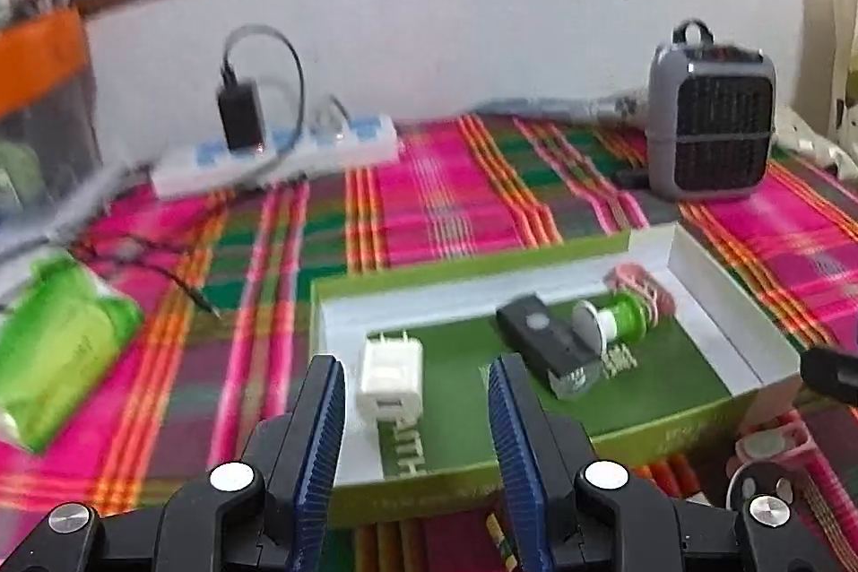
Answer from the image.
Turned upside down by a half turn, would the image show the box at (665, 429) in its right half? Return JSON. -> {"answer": "no"}
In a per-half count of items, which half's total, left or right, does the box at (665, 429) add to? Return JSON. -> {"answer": "right"}
